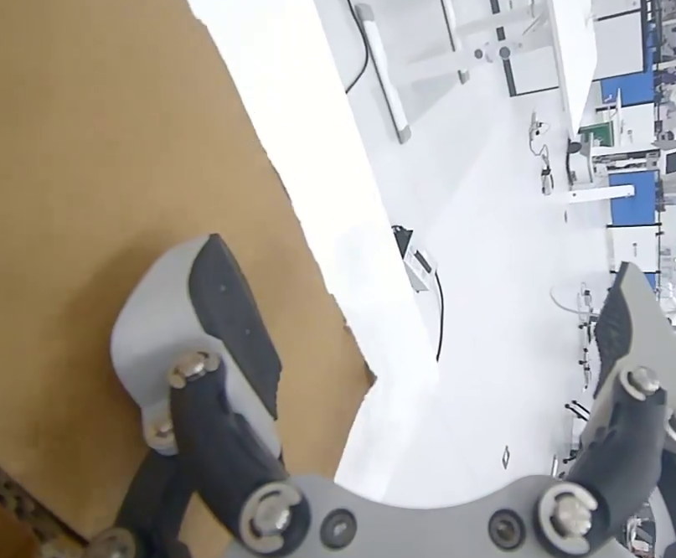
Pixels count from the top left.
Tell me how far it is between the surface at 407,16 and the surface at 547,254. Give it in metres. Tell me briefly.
Estimated: 2.37 metres.
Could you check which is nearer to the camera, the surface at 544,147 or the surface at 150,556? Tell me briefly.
The surface at 150,556 is nearer.
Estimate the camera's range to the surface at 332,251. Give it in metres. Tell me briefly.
0.40 metres, roughly.
